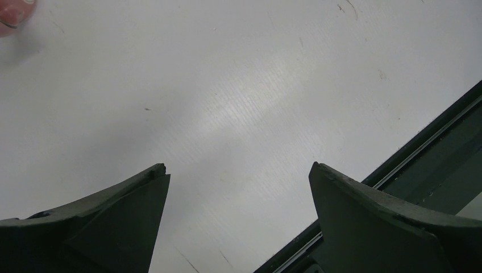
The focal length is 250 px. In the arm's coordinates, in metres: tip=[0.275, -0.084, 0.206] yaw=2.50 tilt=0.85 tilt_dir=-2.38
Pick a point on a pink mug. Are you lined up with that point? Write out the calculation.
Pink mug: pixel (19, 12)
Going straight down, the gripper lands at: (218, 145)
Gap right in the image ≈ -0.213 m
Gap up in the image ≈ 0.147 m
Image right, in the arm's axes = (cos(yaw), sin(yaw)) = (cos(2.50), sin(2.50)) = (-0.801, 0.598)
Image up, in the arm's axes = (-sin(yaw), cos(yaw)) = (-0.598, -0.801)
Move = gap right · image right + gap up · image up = -0.213 · (-0.801, 0.598) + 0.147 · (-0.598, -0.801) = (0.083, -0.245) m
Target = tip + move = (0.275, -0.084) + (0.083, -0.245) = (0.358, -0.329) m
Length of the move = √(0.083² + (-0.245)²) = 0.259 m
Lined up (within 0.02 m)? 0.259 ≥ 0.02, so no
